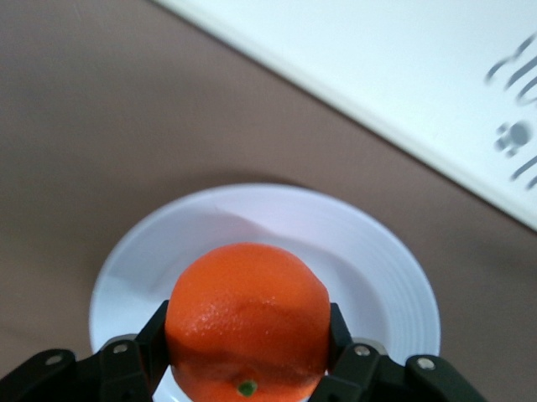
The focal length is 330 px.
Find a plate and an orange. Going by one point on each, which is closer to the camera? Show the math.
Plate: pixel (372, 275), depth ~ 20.0 cm
Orange: pixel (247, 327), depth ~ 11.7 cm
Depths: 11.7 < 20.0
Answer: orange
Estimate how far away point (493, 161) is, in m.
0.191
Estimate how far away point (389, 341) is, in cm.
21.3
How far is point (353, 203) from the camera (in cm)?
20.3
